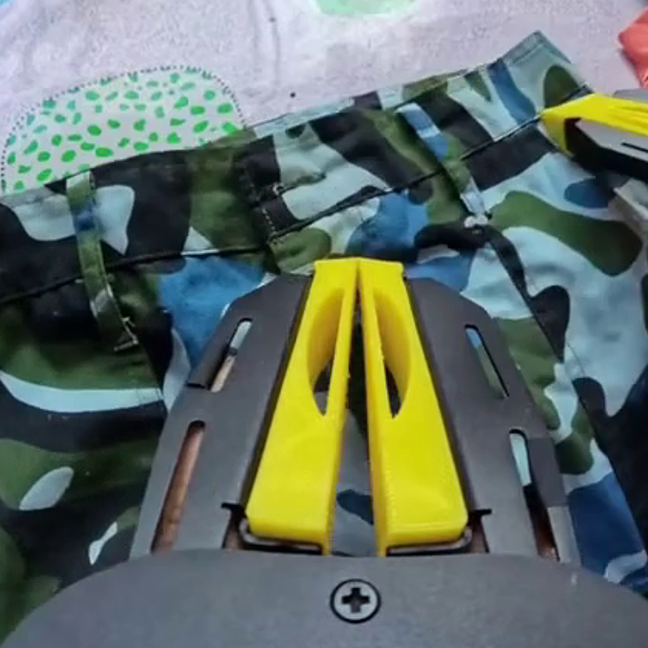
Farther one, the surface at column 153, row 261 or the surface at column 421, row 179? Reply in plain English. Comparing the surface at column 153, row 261 with the surface at column 421, row 179, the object at greater depth is the surface at column 421, row 179.
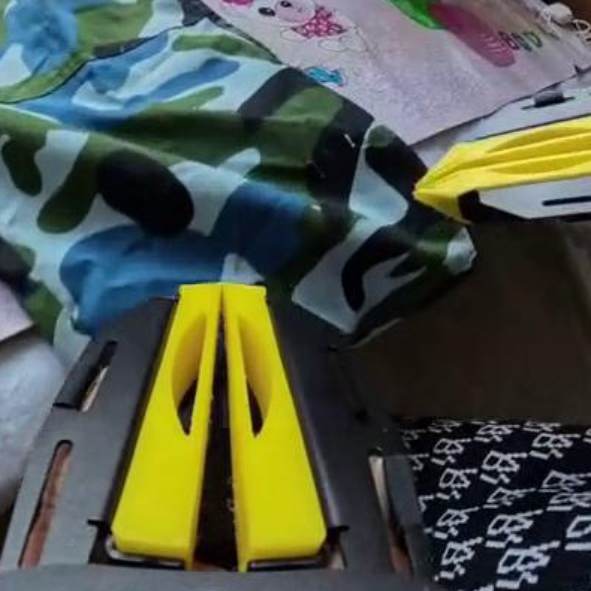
Farther one, the surface at column 391, row 214 or the surface at column 100, row 189? Reply in plain English. Comparing the surface at column 391, row 214 with the surface at column 100, row 189, the object at greater depth is the surface at column 391, row 214.
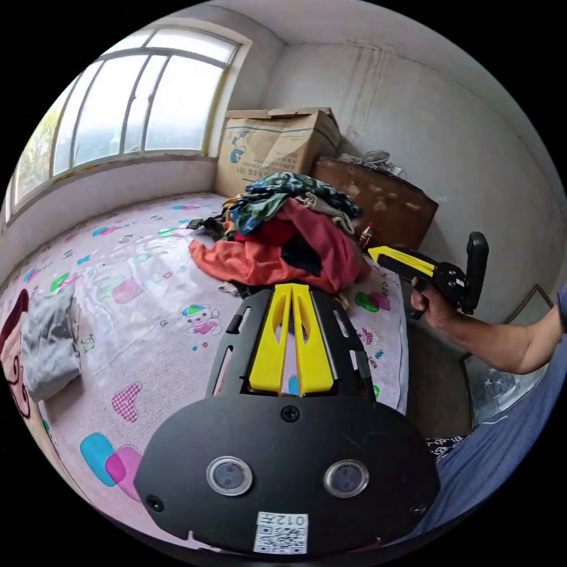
Farther one, the surface at column 402, row 192 or the surface at column 393, row 322? Reply in plain English. Comparing the surface at column 402, row 192 with the surface at column 393, row 322, the object at greater depth is the surface at column 402, row 192.
